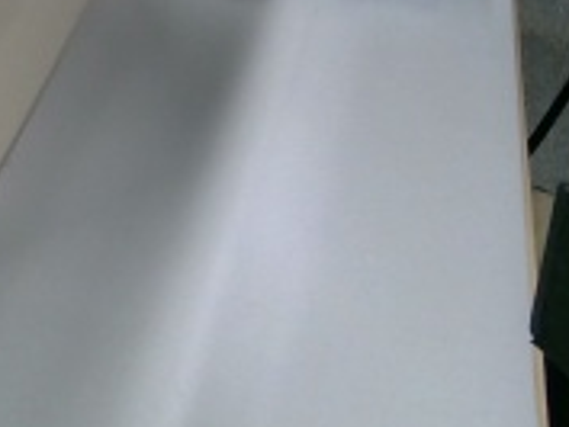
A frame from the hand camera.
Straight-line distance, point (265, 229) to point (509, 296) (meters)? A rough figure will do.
0.09 m
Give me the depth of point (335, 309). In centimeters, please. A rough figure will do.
26 cm
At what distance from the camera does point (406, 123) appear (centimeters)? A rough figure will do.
33 cm
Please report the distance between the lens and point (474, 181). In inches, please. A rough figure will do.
12 in
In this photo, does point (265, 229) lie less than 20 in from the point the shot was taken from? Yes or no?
yes
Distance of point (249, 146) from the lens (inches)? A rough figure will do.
12 in
